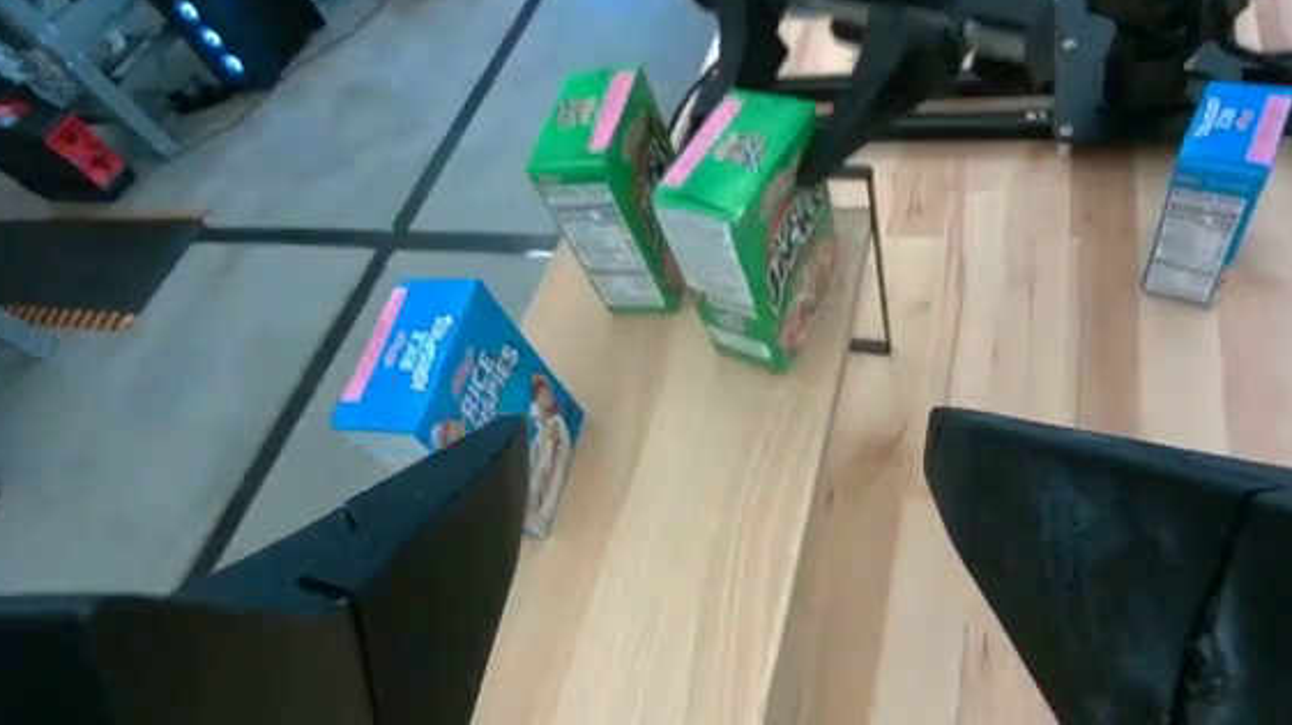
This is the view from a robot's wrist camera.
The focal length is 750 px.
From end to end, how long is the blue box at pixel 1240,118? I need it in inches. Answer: Approx. 5.3 inches.
